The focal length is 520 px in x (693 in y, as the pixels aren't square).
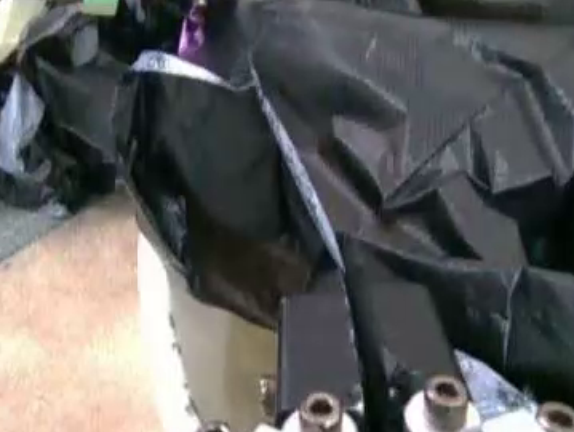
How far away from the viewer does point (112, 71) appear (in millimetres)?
744

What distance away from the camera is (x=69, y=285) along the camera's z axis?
693 millimetres

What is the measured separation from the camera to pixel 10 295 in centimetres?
68.2

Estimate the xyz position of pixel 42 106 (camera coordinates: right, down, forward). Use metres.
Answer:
(-0.316, -0.105, 0.675)

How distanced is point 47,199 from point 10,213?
0.064 m

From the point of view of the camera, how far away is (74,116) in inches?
27.90

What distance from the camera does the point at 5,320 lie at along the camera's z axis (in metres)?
0.656

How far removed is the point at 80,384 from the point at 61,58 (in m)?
0.333

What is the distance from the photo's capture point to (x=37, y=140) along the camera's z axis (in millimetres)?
697

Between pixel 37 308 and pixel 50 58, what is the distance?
0.250 m

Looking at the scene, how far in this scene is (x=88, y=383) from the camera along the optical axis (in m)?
0.606

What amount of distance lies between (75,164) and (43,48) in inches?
4.68

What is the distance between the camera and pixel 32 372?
61.4 cm

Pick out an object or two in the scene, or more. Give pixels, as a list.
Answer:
- pale bin wall (208, 346)

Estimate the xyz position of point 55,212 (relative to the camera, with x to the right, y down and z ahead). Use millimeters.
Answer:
(-345, -4, 771)
